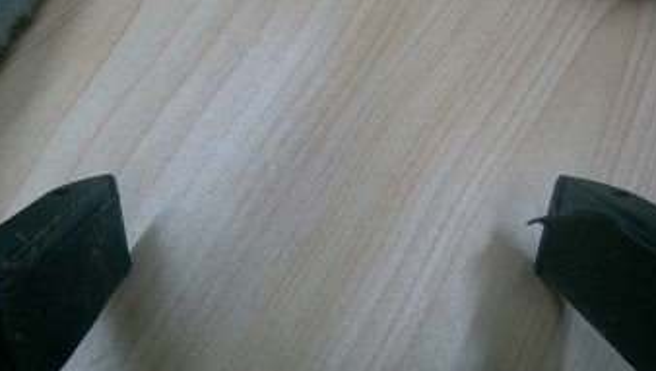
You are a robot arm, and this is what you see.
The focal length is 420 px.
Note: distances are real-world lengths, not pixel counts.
[INFO] range the point at <517, 152> to the point at <315, 356>: 7.2 cm
[INFO] the point at <53, 228> distance from viewpoint: 6.2 cm
[INFO] 3D distance between the point at <495, 356> and the point at <437, 239>: 2.8 cm
[INFO] the point at <437, 239> depth: 10.2 cm
[INFO] estimated depth of the point at <633, 37>: 13.0 cm
